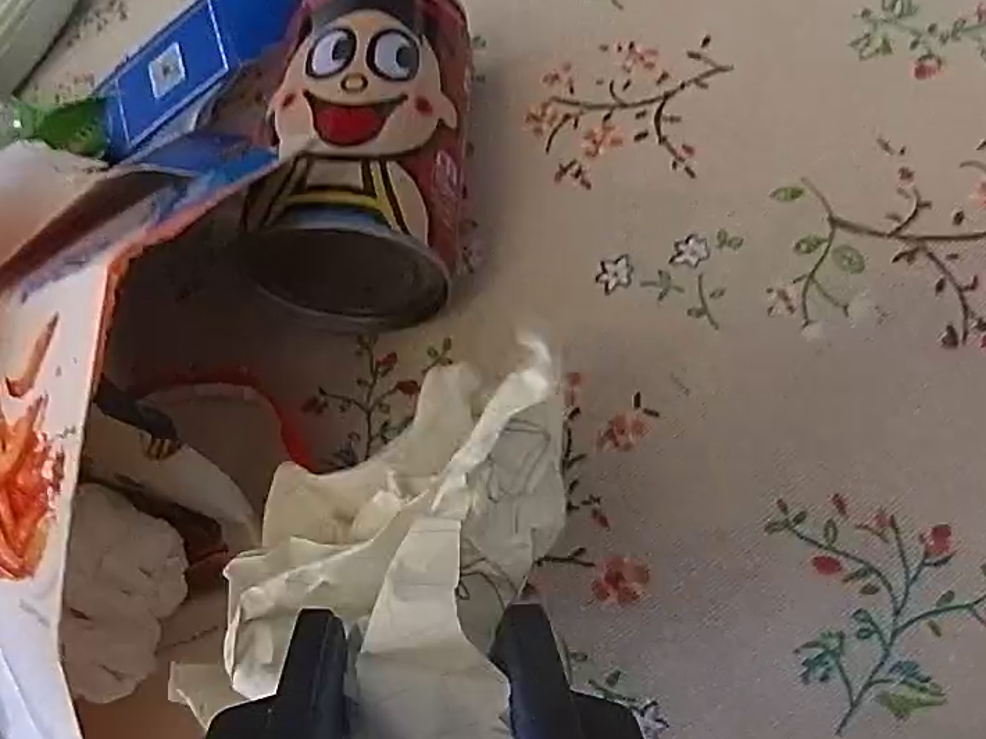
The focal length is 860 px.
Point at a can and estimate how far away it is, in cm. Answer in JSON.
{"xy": [352, 232], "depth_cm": 17.3}
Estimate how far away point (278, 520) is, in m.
0.151
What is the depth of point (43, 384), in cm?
15.0
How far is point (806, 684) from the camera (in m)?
0.141
